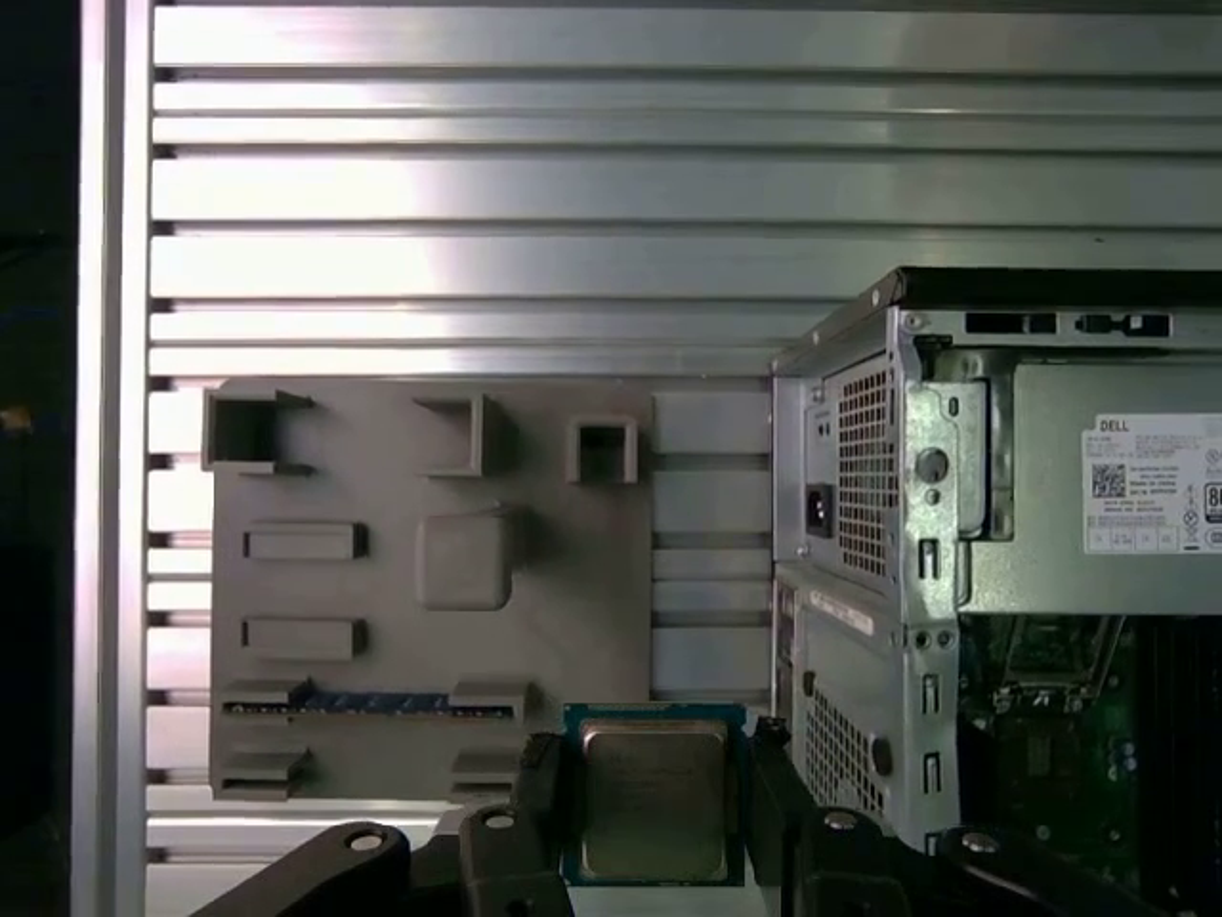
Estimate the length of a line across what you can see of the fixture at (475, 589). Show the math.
True size ≈ 22.2 cm
Edge pixels: (212, 588), (656, 591)
Size in pixels = √((656 − 212)² + (591 − 588)²) = 444 px
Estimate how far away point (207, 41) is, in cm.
38.7
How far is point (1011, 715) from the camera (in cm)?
36.5
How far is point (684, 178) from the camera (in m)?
0.39
